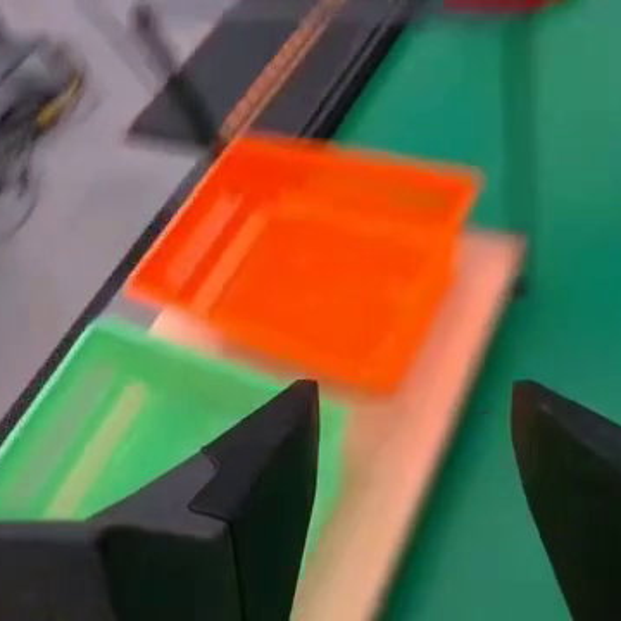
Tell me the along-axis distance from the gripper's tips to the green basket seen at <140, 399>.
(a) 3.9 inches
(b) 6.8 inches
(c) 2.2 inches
b
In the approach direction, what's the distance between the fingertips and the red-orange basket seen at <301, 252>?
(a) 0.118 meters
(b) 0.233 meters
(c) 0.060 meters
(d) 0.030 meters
b
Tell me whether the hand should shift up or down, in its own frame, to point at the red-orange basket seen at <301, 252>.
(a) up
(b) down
b
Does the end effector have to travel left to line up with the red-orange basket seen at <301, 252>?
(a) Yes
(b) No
a
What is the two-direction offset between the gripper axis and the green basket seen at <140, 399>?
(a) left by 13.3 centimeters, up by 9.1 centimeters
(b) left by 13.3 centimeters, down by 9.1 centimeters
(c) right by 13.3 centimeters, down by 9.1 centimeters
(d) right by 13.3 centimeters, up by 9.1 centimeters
b
